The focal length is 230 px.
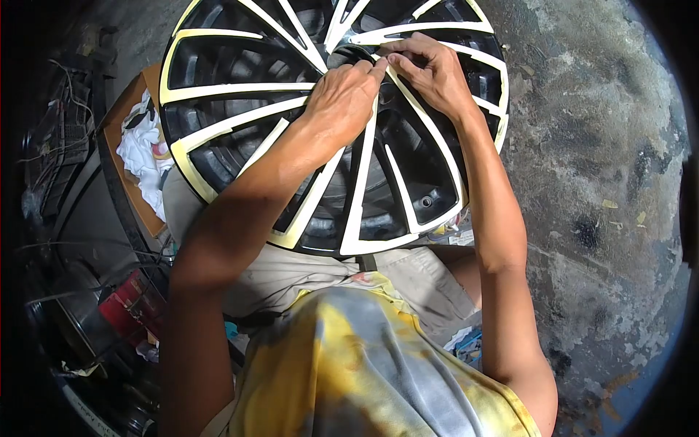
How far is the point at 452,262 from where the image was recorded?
43.6 cm

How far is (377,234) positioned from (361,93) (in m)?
0.188

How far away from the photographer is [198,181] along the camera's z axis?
222 millimetres

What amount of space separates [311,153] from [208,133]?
0.458 ft

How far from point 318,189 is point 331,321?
0.602 ft

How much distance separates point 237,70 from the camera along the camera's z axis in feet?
1.272

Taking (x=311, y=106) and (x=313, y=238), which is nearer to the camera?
(x=311, y=106)

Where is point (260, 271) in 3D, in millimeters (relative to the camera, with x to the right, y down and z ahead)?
(-145, 92, 315)

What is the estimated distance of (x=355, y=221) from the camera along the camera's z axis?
0.289 meters

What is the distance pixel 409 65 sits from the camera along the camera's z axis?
0.247 metres

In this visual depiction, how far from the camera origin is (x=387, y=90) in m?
0.329

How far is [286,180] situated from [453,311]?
40.6 cm

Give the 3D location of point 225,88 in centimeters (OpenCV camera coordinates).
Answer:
(-15.6, -14.8, 20.7)

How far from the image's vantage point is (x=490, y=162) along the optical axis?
0.242 metres

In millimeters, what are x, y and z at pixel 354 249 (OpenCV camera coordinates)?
(-1, 49, 294)

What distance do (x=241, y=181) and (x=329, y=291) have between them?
0.247 metres

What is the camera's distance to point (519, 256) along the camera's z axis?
0.248 meters

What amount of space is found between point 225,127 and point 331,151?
13.7 centimetres

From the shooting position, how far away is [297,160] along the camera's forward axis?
20.7 centimetres
